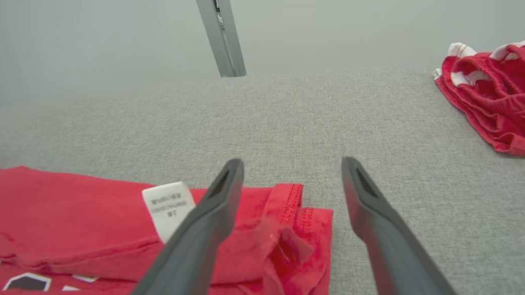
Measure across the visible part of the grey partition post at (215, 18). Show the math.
Physical size ≈ 8.0 cm
Edges: (202, 22), (233, 15)
Size in the image = √((233 - 202)² + (22 - 15)²) = 32 px
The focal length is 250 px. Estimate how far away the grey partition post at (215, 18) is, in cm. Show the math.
Depth = focal length × physical size / size in the image = 250 × 8.0 / 32 = 62.5 cm
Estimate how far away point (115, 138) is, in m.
0.285
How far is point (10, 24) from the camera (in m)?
0.668
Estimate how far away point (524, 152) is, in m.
0.191
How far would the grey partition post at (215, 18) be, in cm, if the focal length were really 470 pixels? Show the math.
Depth = focal length × physical size / size in the image = 470 × 8.0 / 32 = 117.5 cm
